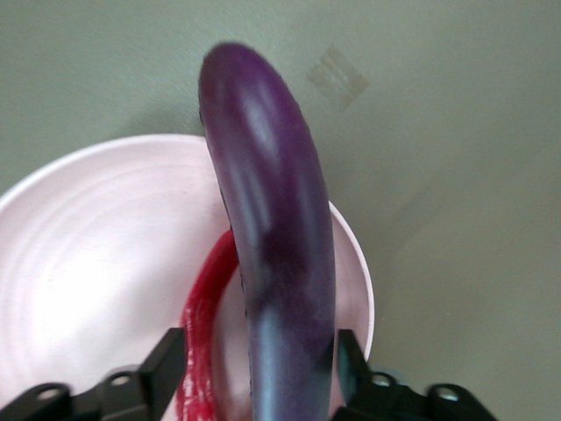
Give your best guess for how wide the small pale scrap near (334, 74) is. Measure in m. 0.03
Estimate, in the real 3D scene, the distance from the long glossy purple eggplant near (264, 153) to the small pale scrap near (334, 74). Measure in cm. 9
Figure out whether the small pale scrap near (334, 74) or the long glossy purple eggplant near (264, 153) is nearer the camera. long glossy purple eggplant
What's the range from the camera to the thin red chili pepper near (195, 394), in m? 0.16
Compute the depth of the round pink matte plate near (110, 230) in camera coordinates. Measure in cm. 17
